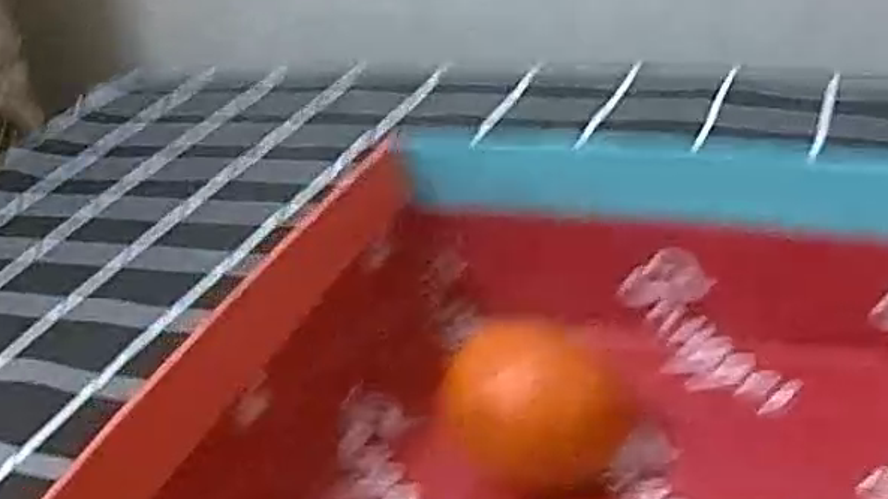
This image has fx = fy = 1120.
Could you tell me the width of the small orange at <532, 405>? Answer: Just about 4.1 cm.
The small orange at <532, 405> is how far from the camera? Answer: Approximately 23.3 cm.
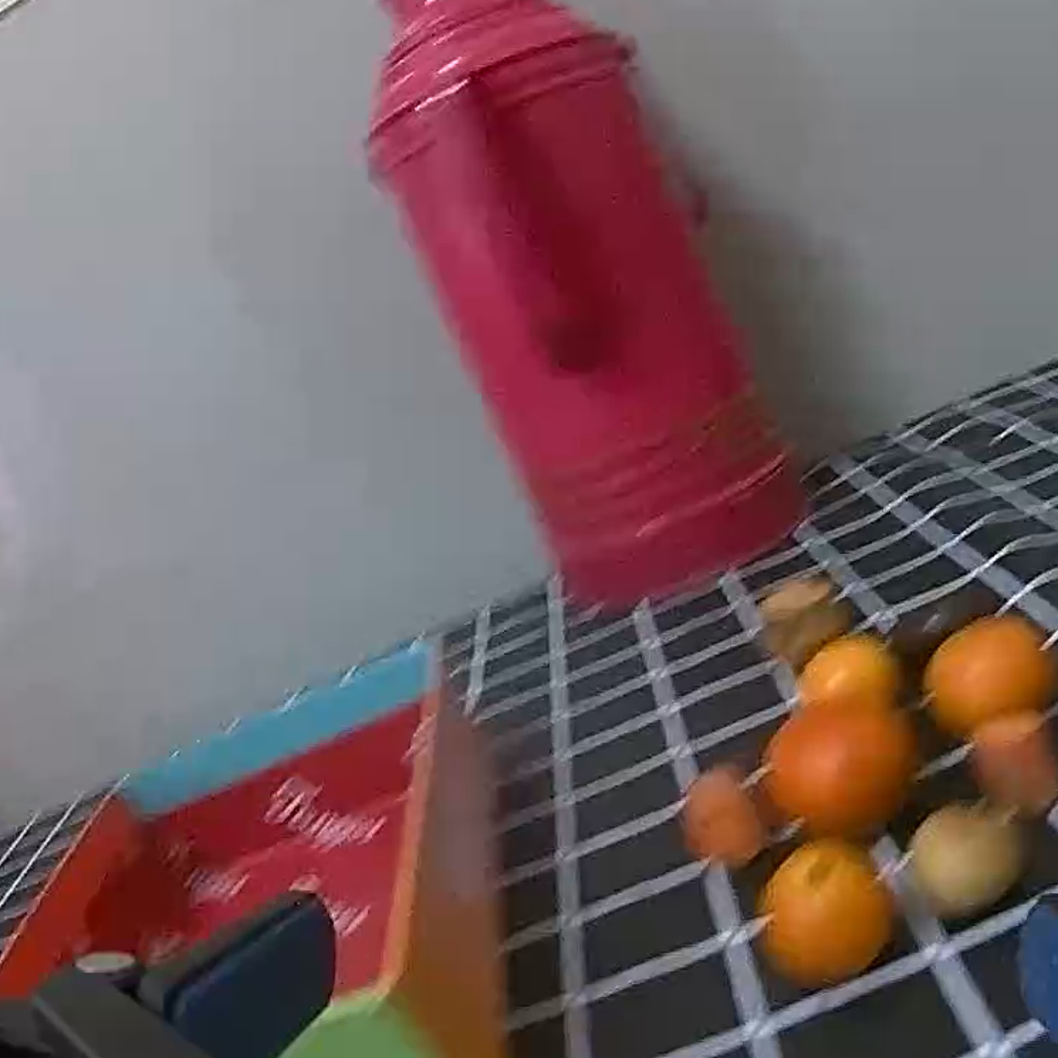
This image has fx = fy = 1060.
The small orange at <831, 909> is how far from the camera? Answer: Approximately 23.0 cm.
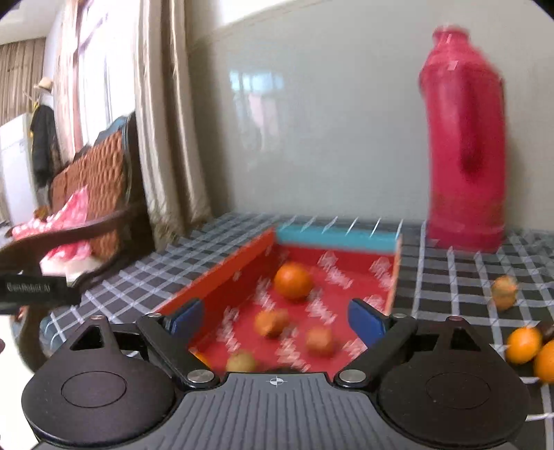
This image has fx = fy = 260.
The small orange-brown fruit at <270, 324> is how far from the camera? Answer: Approximately 22.9 cm.
